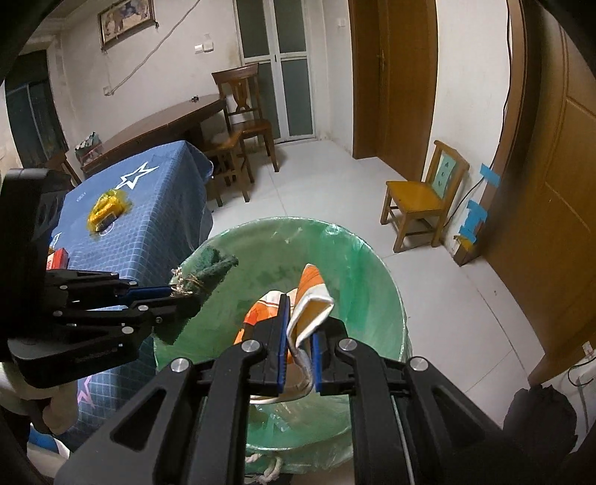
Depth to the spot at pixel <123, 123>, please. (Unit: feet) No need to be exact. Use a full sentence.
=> The depth at the spot at pixel <123, 123> is 4 ft.
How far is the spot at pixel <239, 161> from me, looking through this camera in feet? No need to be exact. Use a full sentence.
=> The spot at pixel <239, 161> is at a depth of 5 ft.
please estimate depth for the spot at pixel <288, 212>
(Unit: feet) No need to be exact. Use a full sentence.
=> The spot at pixel <288, 212> lies at roughly 4 ft from the camera.
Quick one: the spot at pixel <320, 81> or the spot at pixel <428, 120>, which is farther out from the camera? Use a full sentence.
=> Out of the spot at pixel <428, 120> and the spot at pixel <320, 81>, the one further from the camera is the spot at pixel <320, 81>.
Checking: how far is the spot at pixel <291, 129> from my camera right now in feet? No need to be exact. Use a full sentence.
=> The spot at pixel <291, 129> has a depth from the camera of 6 ft.
